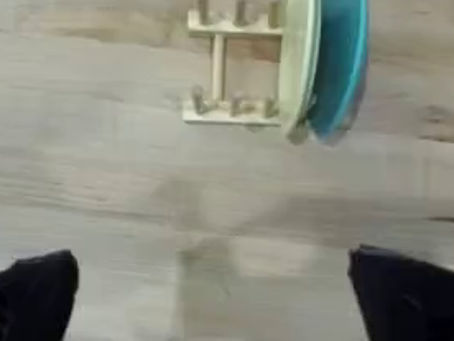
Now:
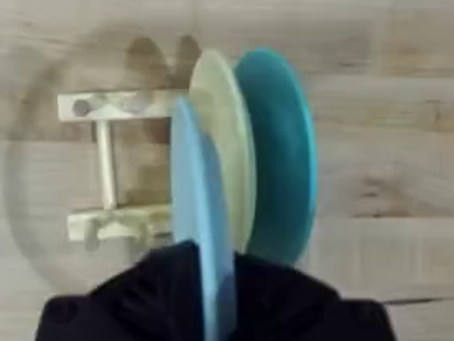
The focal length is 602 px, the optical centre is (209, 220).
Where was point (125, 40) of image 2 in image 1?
out of view
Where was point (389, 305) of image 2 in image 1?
[448, 221]
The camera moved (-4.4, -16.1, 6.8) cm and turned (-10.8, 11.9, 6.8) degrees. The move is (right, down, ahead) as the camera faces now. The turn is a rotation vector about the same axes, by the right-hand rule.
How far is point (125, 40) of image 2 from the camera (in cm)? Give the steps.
Same point in image 1: out of view, so can't triangulate
Depth ≈ 34.9 cm
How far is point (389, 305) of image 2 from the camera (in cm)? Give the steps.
Same point in image 1: (448, 221)
Lens distortion: small
Without the rotation = (448, 221) rotated by (10.8, -11.9, -6.8) degrees = (308, 89)
Parallax in y = 89 - 305 = -216 px
Pixels from centre = 89 - 220 = -131 px
Depth = (focal length × move down - pixels from centre × move ahead) / parallax = (602 × (-16.1) - (-131) × 6.8) / (-216) = (-9692.2 - (-890.8)) / (-216) = -8801.4 / (-216) = 40.7 cm
